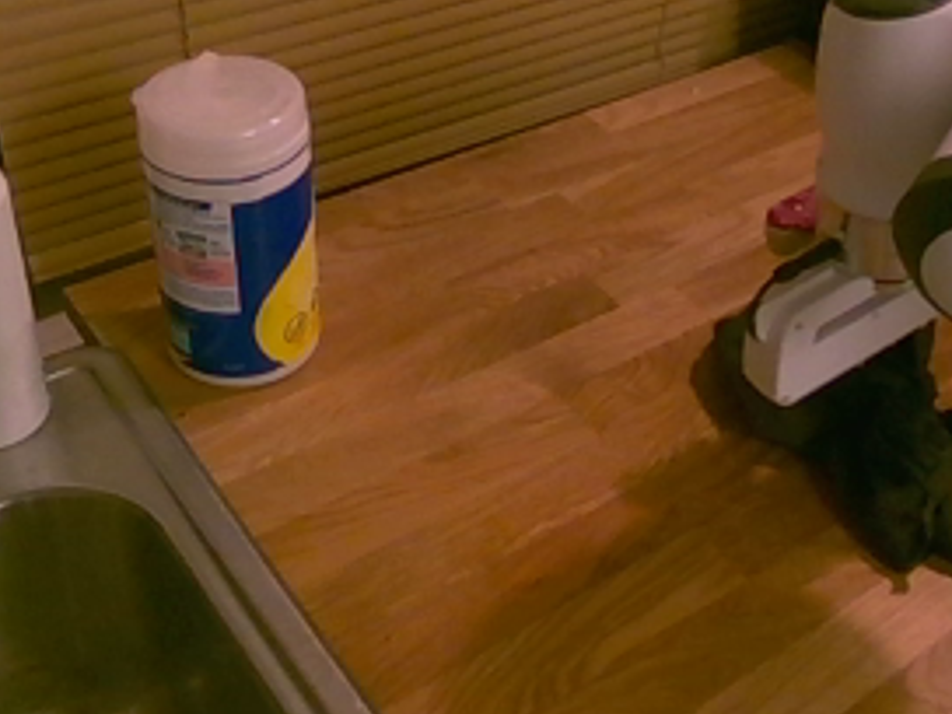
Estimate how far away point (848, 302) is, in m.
0.827
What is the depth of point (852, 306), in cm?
83.5
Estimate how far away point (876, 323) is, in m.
0.854
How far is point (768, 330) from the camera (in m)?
0.824
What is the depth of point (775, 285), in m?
0.805
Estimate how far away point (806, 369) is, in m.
0.838
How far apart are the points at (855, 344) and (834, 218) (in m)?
0.090
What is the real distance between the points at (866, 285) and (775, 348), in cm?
6.6
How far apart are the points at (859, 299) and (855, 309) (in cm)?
0.8
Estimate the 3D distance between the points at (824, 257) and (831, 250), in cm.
0.6
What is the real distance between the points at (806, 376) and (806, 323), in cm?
4.5
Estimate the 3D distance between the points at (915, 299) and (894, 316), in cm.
1.7
